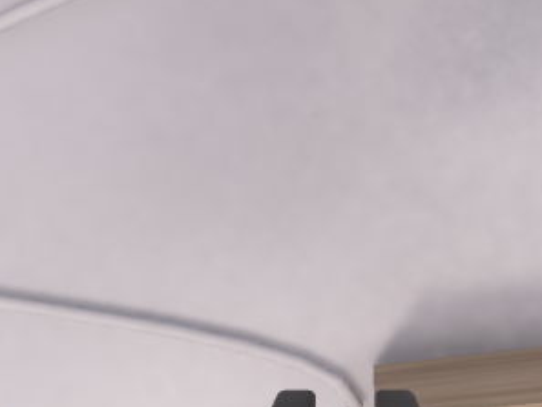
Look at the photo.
depth from camera for point [17, 325]
Use centimetres. Answer in JSON.
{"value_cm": 24.6}
distance from camera to point [510, 11] (centimetres)? Answer in JSON.
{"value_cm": 21.9}
How far is point [30, 218] from where the picture was taken (centimetres)? Answer in JSON.
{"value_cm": 24.1}
What is the distance between the camera and point [68, 218] (centimetres)? Answer in JSON.
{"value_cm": 24.0}
